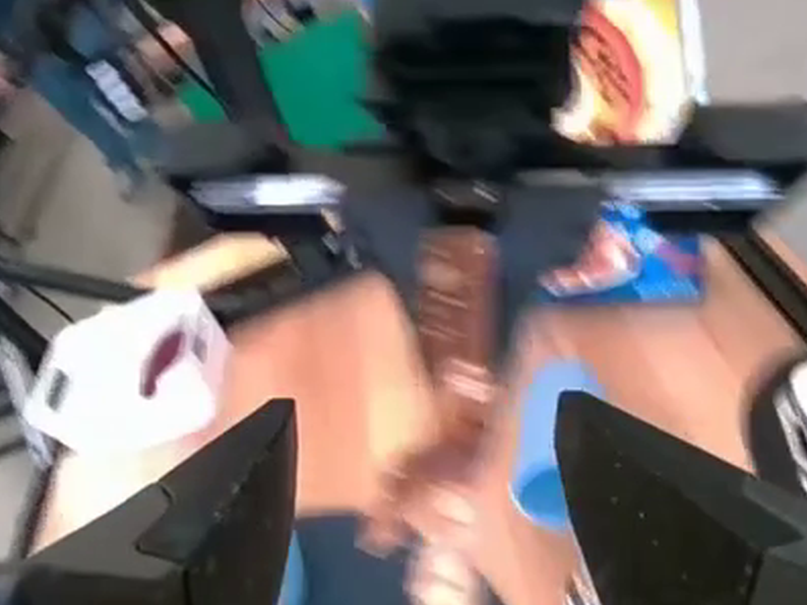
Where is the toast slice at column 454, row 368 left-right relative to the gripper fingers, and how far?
1.5cm right.
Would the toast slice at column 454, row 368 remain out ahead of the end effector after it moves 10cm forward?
No.
